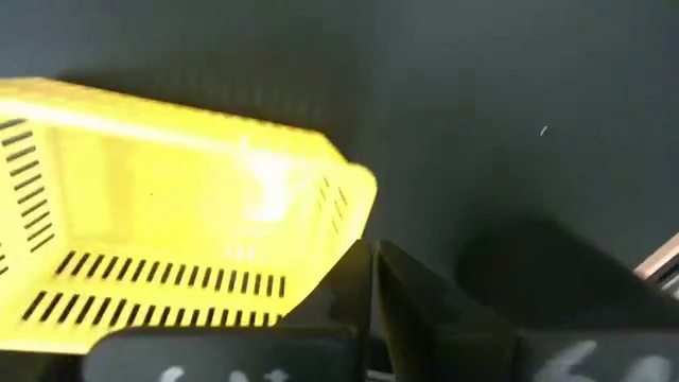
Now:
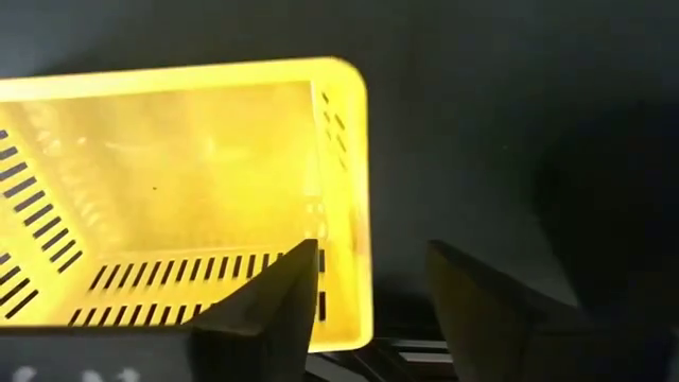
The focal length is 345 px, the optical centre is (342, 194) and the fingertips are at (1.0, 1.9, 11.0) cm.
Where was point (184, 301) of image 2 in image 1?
[154, 302]
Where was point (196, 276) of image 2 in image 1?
[167, 279]
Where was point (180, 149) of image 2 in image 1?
[180, 174]
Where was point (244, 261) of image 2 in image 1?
[214, 273]
